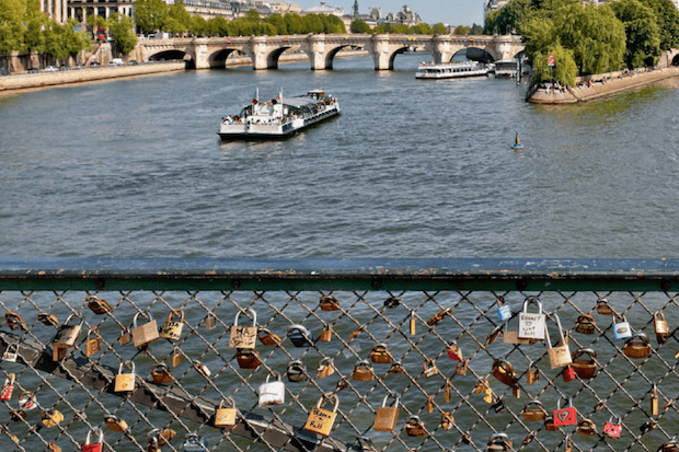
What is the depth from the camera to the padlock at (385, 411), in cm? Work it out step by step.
Edge pixels: (395, 395), (387, 431)
Actual span across the view: about 11.5 cm
Span in the image = sqrt((395 - 387)^2 + (431 - 395)^2) = 37 px
Focal length: about 910 px
Distance = focal length * actual span / span in the image = 910 * 11.5 / 37 = 282.8 cm
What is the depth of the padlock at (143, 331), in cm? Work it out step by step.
Edge pixels: (145, 309), (145, 346)
Actual span across the view: about 11.2 cm
Span in the image = 346 - 309 = 37 px
Distance = focal length * actual span / span in the image = 910 * 11.2 / 37 = 275.5 cm
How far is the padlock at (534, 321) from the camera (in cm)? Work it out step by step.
Edge pixels: (535, 297), (534, 339)
Actual span across the view: about 12.2 cm
Span in the image = sqrt((535 - 534)^2 + (339 - 297)^2) = 42 px
Distance = focal length * actual span / span in the image = 910 * 12.2 / 42 = 264.3 cm
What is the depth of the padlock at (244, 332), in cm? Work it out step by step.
Edge pixels: (250, 308), (247, 349)
Actual span across the view: about 13.1 cm
Span in the image = sqrt((250 - 247)^2 + (349 - 308)^2) = 41 px
Distance = focal length * actual span / span in the image = 910 * 13.1 / 41 = 290.8 cm
